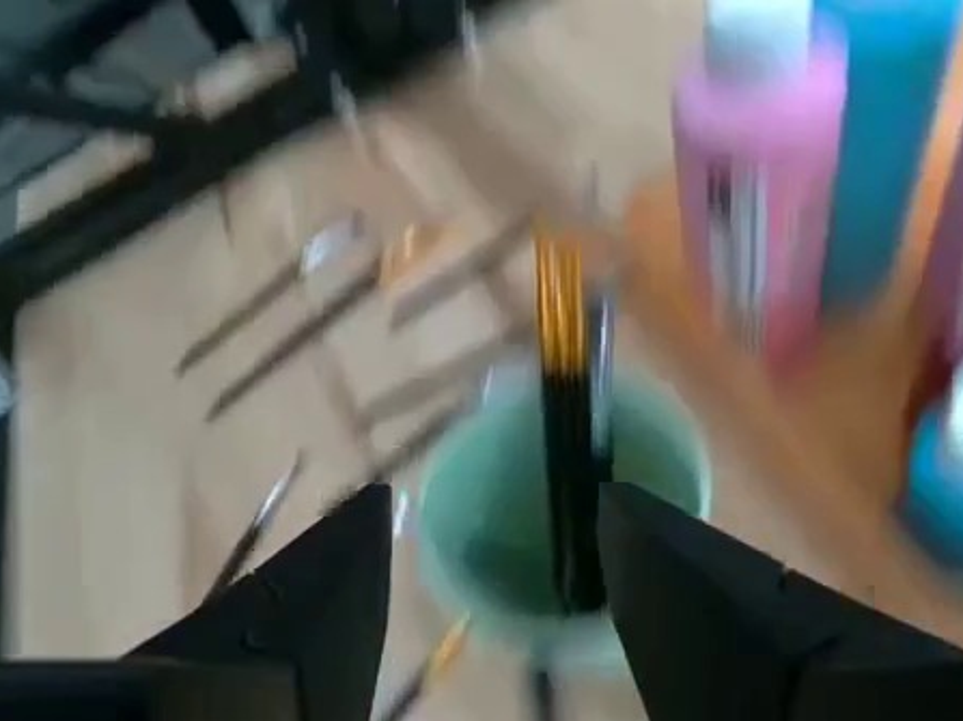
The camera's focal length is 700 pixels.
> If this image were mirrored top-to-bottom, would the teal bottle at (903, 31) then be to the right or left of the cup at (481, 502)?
Right
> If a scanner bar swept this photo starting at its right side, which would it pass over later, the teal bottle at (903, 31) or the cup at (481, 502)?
The cup
